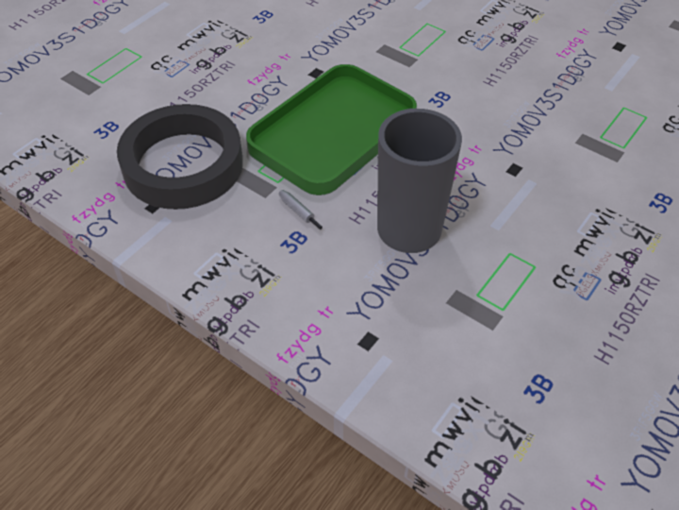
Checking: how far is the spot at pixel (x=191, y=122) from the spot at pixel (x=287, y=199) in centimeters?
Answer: 12 cm
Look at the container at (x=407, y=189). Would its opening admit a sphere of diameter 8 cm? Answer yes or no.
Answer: no
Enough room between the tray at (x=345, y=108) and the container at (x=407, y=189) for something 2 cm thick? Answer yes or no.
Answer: yes
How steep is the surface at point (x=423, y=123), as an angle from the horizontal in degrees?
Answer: 89 deg
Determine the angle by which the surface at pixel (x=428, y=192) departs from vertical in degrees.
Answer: 2 deg
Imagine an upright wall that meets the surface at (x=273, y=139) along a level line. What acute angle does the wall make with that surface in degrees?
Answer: 90 deg
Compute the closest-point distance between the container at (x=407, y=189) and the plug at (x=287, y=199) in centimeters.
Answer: 4 cm
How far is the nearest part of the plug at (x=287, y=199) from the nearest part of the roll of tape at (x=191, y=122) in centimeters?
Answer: 4 cm
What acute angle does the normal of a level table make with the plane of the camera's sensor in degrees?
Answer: 51 deg
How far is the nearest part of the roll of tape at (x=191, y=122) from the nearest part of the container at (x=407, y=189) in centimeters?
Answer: 12 cm
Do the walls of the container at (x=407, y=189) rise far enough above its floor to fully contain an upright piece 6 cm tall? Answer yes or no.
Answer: yes
